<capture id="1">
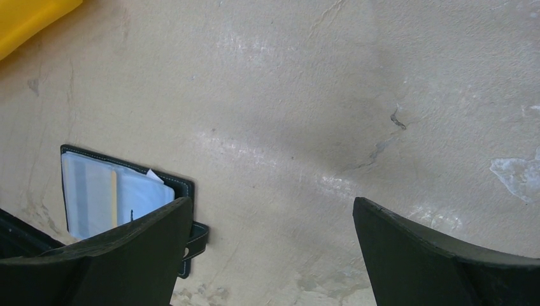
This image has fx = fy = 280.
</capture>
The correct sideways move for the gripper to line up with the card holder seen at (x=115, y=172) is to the left.
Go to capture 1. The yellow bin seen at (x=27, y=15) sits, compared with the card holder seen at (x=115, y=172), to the left in the photo.
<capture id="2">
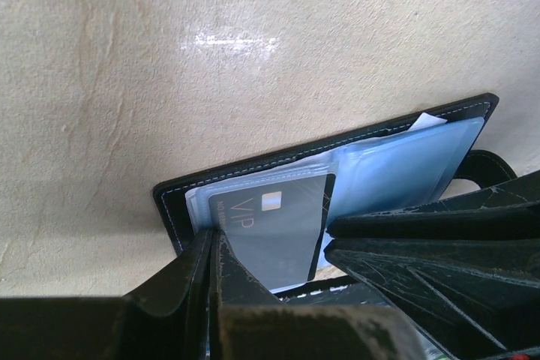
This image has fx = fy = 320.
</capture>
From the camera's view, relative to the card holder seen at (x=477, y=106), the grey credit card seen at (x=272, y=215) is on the left.
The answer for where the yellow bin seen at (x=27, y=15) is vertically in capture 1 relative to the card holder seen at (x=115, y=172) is up.
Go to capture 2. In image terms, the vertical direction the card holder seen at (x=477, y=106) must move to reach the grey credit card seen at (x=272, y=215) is down.
